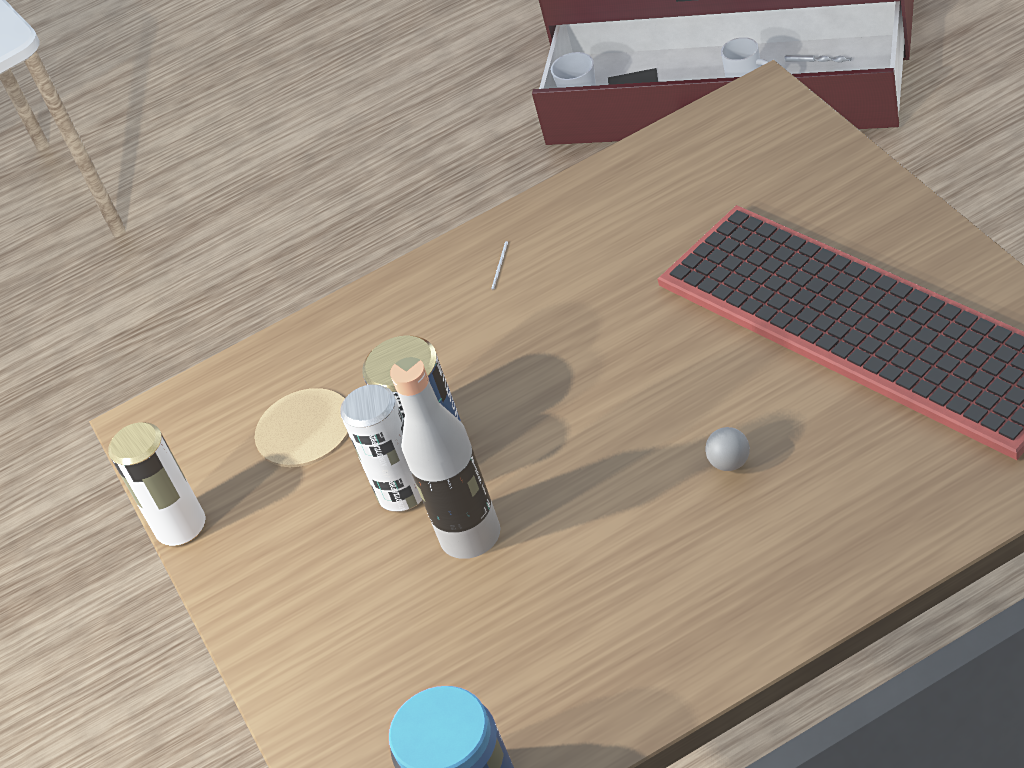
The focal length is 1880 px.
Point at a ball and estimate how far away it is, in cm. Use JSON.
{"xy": [727, 449], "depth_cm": 174.8}
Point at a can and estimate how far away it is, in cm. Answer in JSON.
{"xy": [157, 483], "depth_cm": 180.0}
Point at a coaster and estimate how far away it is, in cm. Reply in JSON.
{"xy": [301, 428], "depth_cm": 193.6}
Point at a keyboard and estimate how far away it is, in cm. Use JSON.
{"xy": [861, 324], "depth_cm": 184.3}
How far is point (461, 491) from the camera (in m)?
1.71
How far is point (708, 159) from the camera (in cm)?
208.6
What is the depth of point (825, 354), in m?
1.83
